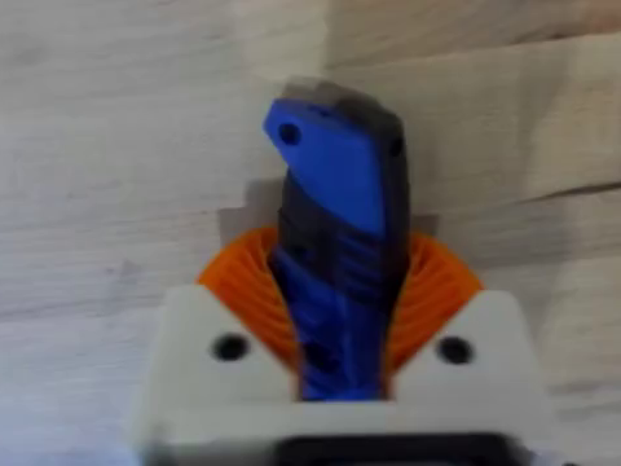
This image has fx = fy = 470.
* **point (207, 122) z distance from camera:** 170 millimeters
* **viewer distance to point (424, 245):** 171 millimeters
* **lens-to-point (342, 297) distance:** 171 millimeters
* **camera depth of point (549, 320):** 212 millimeters
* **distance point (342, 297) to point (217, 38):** 98 millimeters
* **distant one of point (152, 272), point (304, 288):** point (152, 272)
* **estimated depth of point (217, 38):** 157 millimeters
